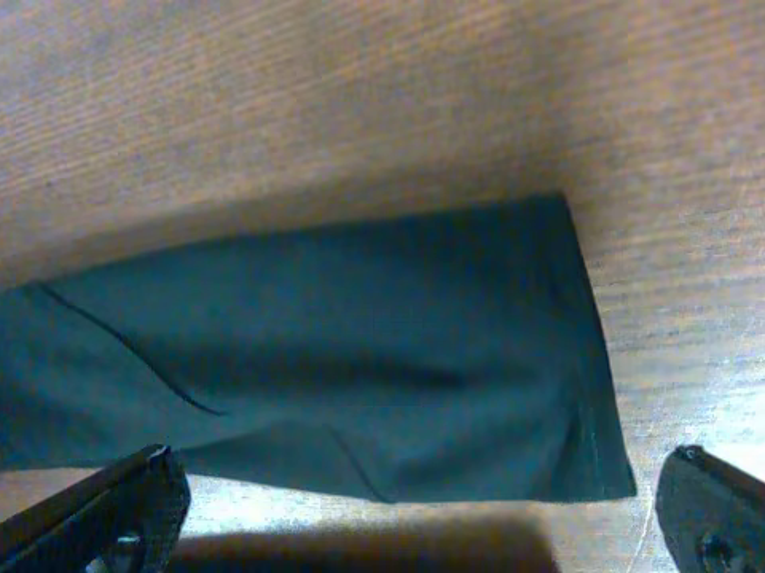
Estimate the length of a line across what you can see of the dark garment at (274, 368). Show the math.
Actual size: about 9.0 cm
Opposite edges: (274, 234), (274, 484)
Size in pixels = 484 - 234 = 250 px
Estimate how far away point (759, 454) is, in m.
0.137
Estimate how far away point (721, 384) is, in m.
0.137
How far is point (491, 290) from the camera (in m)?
0.148
